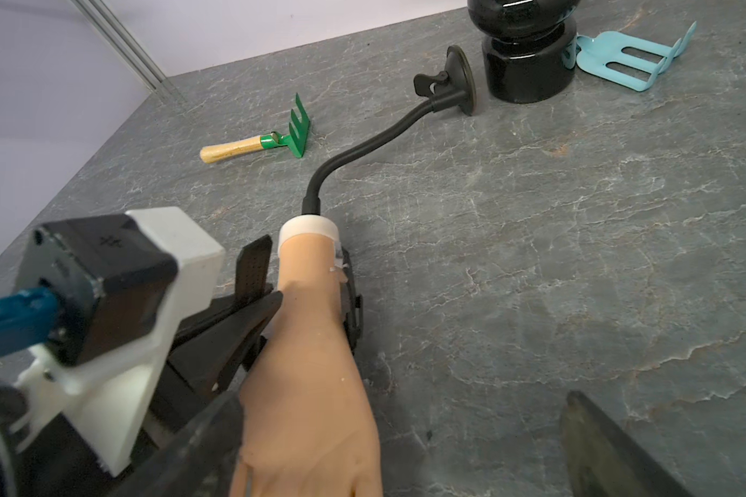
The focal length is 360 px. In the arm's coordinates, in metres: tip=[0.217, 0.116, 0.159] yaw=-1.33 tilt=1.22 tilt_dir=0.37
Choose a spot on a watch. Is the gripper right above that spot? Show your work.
Watch: pixel (340, 263)
Spot straight below the gripper: (486, 493)
Error right in the image: about -0.083 m
Error up in the image: about 0.128 m
Image right, in the arm's axes = (cos(yaw), sin(yaw)) = (cos(-1.33), sin(-1.33)) = (0.238, -0.971)
Image up, in the arm's axes = (-sin(yaw), cos(yaw)) = (0.971, 0.238)
Move = error right * image right + error up * image up = -0.083 * (0.238, -0.971) + 0.128 * (0.971, 0.238) = (0.105, 0.111) m
Target = tip + move = (0.217, 0.116) + (0.105, 0.111) = (0.322, 0.227) m
Length of the move = sqrt(0.105^2 + 0.111^2) = 0.153 m
Lined up (within 0.02 m)? 0.153 >= 0.02, so no
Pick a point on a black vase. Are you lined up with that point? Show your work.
Black vase: pixel (527, 34)
Spot straight below the gripper: (486, 493)
Error right in the image: about 0.093 m
Error up in the image: about 0.298 m
Image right, in the arm's axes = (cos(yaw), sin(yaw)) = (cos(-1.33), sin(-1.33)) = (0.238, -0.971)
Image up, in the arm's axes = (-sin(yaw), cos(yaw)) = (0.971, 0.238)
Move = error right * image right + error up * image up = 0.093 * (0.238, -0.971) + 0.298 * (0.971, 0.238) = (0.311, -0.019) m
Target = tip + move = (0.217, 0.116) + (0.311, -0.019) = (0.528, 0.097) m
Length of the move = sqrt(0.311^2 + (-0.019)^2) = 0.312 m
Lined up (within 0.02 m)? 0.312 >= 0.02, so no
